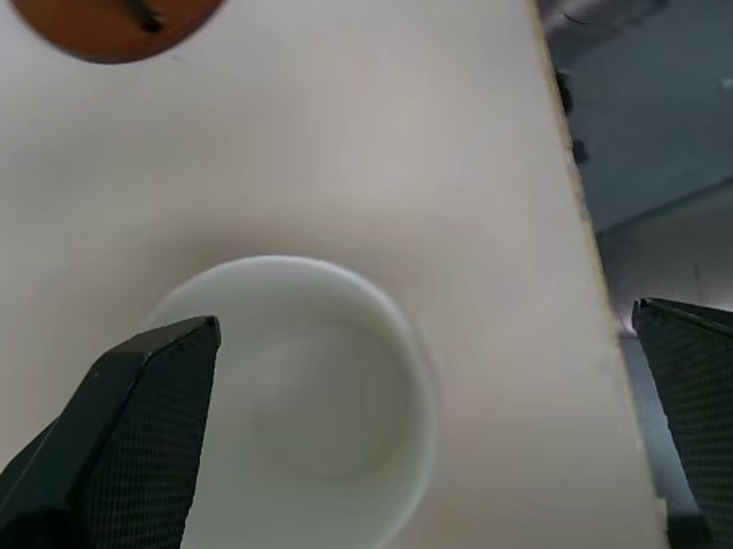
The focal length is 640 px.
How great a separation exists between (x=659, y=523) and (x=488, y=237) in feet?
0.37

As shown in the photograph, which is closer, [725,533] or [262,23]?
[725,533]

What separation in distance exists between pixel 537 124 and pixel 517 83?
1.7 centimetres

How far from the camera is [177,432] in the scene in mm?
86

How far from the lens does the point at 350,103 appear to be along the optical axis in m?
0.24

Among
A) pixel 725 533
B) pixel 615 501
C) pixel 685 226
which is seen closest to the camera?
pixel 725 533

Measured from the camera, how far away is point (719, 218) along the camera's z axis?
0.38 metres

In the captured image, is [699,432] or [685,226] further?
[685,226]

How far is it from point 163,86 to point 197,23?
0.095 feet

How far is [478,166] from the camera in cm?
23.8

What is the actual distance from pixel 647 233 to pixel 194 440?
1.321ft

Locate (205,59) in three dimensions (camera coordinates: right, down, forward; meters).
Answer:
(-0.065, -0.087, 0.252)

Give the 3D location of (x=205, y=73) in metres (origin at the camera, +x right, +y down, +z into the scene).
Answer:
(-0.064, -0.081, 0.252)

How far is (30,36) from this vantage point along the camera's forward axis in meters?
0.26

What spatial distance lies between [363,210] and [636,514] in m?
0.14

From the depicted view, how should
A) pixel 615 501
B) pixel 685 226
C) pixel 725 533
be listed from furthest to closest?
pixel 685 226, pixel 615 501, pixel 725 533

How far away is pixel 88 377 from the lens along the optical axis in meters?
0.08

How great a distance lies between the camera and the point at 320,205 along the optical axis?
24.3 cm

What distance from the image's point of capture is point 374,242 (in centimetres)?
23.9

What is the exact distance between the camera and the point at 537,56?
239 millimetres

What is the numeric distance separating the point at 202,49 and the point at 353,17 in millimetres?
62

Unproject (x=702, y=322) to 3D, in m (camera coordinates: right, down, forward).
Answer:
(0.046, 0.007, 0.088)
